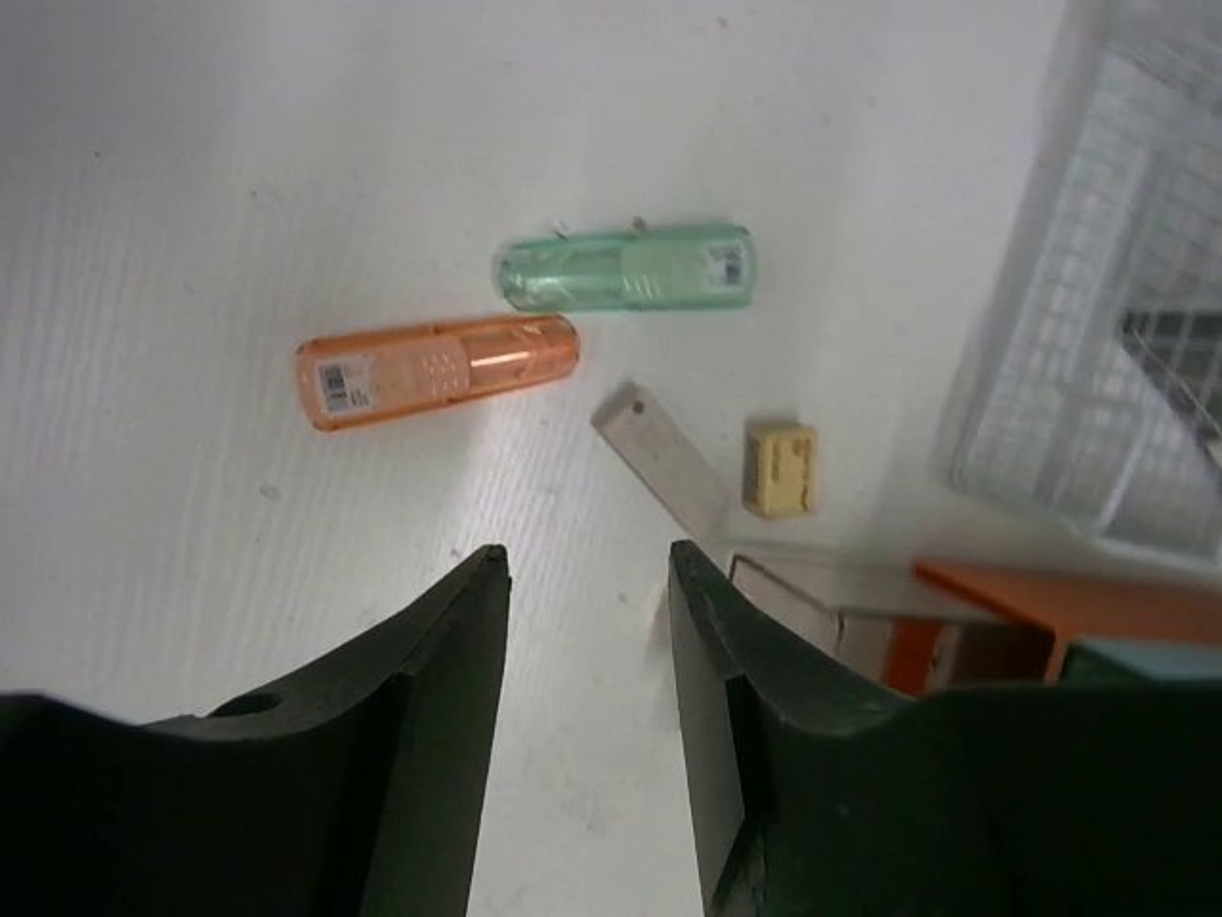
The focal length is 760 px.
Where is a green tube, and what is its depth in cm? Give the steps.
Pixel: (629, 268)
Opposite edges: (493, 268), (756, 264)
Apparent size = sqrt((756 - 493)^2 + (268 - 264)^2) = 263 px
Actual size ≈ 8.6 cm
Distance = focal length * actual size / apparent size = 760 * 8.6 / 263 = 24.9 cm
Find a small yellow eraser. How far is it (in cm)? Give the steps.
Pixel: (781, 472)
Opposite edges: (743, 467), (813, 470)
Apparent size = sqrt((813 - 743)^2 + (470 - 467)^2) = 70 px
Actual size ≈ 2.6 cm
Distance = focal length * actual size / apparent size = 760 * 2.6 / 70 = 28.2 cm
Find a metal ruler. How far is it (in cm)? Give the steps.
Pixel: (659, 457)
Opposite edges: (609, 396), (722, 525)
Apparent size = sqrt((722 - 609)^2 + (525 - 396)^2) = 171 px
Actual size ≈ 6.1 cm
Distance = focal length * actual size / apparent size = 760 * 6.1 / 171 = 27.1 cm
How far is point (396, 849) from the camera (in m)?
0.073
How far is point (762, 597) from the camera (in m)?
0.292
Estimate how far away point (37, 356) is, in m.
0.199
